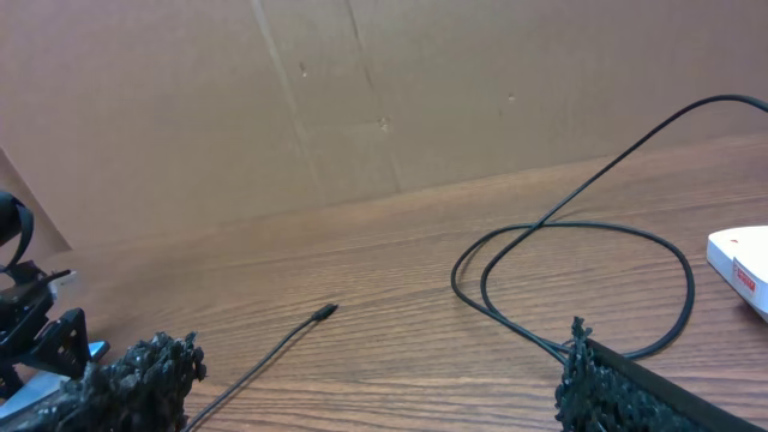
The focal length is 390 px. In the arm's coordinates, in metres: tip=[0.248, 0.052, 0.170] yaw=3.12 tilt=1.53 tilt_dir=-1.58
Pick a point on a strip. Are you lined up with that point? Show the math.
Strip: at (745, 258)
Where the gripper would land, going straight down: below the picture
Offset right in the picture ~ 0.233 m
Offset up in the picture ~ 0.168 m
Picture right, in the arm's axes = (cos(yaw), sin(yaw)) = (cos(3.12), sin(3.12)) = (-1.000, 0.022)
Picture up, in the arm's axes = (-sin(yaw), cos(yaw)) = (-0.022, -1.000)
Move = offset right * picture right + offset up * picture up = 0.233 * (-1.000, 0.022) + 0.168 * (-0.022, -1.000) = (-0.237, -0.163) m
Goal = tip + move = (0.248, 0.052) + (-0.237, -0.163) = (0.011, -0.111) m
Length of the move = sqrt((-0.237)**2 + (-0.163)**2) = 0.288 m
Lined up (within 0.02 m)? 0.288 >= 0.02, so no
